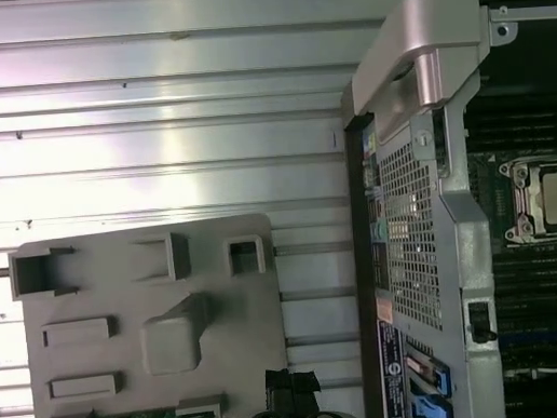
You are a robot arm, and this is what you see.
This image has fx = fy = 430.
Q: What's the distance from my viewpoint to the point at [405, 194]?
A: 278 mm
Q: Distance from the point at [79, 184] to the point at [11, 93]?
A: 102 mm
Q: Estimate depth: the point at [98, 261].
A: 356 mm
